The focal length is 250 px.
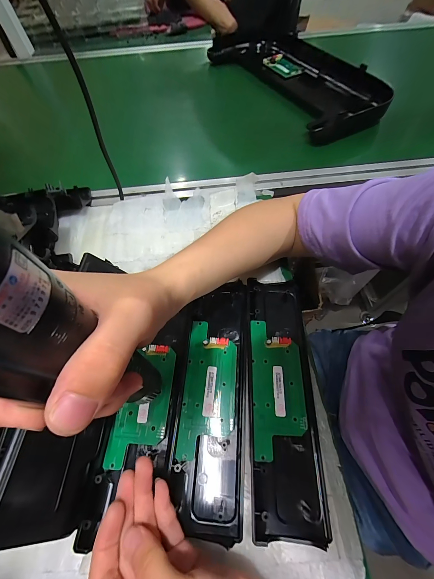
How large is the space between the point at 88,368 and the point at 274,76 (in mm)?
789

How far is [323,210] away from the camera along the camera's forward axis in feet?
0.865

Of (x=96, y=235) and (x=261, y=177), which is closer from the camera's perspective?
(x=96, y=235)

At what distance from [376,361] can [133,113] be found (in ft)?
2.240

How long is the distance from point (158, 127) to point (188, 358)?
51.4cm

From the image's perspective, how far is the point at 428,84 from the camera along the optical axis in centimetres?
86.5

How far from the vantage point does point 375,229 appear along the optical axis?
0.229 metres

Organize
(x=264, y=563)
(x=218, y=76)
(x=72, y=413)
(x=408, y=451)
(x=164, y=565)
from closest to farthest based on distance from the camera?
(x=72, y=413) < (x=164, y=565) < (x=264, y=563) < (x=408, y=451) < (x=218, y=76)

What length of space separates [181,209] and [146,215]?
57mm

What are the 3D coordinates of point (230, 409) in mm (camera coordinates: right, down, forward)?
(14, 123, 253)

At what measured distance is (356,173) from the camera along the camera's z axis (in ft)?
1.423

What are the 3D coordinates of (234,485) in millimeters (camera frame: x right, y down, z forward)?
(16, 181, 229)

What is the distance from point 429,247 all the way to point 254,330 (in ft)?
0.585

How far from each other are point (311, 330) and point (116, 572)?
1.034 m

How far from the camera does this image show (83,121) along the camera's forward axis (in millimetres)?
955

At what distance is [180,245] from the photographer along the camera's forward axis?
1.207ft

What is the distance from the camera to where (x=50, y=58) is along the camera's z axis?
2.426 feet

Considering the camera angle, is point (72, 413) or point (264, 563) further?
point (264, 563)

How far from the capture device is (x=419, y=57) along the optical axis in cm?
78.1

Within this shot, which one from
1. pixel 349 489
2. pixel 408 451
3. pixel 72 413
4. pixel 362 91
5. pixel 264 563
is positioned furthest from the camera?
pixel 362 91

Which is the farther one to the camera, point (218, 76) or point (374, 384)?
point (218, 76)

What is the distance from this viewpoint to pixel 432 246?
19.7 centimetres

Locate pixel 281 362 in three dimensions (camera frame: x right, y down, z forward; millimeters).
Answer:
(71, 81, 273)
